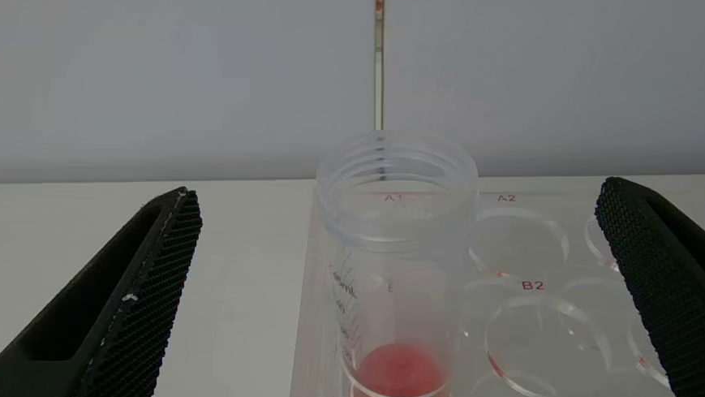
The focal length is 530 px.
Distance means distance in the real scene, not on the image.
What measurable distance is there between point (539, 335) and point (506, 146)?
0.405ft

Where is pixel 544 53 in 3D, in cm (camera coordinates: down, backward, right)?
(-7.0, -25.9, 9.4)

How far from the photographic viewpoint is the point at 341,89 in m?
0.272

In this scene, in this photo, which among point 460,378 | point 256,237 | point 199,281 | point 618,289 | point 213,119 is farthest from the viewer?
point 213,119

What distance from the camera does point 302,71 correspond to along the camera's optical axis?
26.6 centimetres

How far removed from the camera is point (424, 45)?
25.7 centimetres

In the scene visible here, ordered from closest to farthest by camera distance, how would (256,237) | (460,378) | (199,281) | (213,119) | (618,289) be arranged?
(460,378)
(618,289)
(199,281)
(256,237)
(213,119)

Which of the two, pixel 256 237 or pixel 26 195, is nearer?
pixel 256 237

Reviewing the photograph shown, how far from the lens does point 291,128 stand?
0.286 metres

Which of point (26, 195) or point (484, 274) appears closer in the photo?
point (484, 274)

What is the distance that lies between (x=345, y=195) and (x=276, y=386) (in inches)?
4.40

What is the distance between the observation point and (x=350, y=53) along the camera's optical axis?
25.9 cm

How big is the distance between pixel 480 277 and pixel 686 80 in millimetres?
154

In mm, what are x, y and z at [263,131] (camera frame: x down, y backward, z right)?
(-36, -287, -48)

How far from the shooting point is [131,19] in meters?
0.249

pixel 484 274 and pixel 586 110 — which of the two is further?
pixel 586 110

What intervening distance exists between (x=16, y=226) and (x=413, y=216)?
0.204 metres

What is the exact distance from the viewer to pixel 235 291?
0.234m

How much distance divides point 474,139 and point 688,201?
0.116 metres

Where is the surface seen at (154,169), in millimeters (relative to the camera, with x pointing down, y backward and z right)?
(-16, -303, -113)

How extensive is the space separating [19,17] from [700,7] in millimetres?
315

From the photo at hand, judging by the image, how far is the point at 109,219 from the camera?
0.895 feet

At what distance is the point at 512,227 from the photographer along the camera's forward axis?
25.2cm
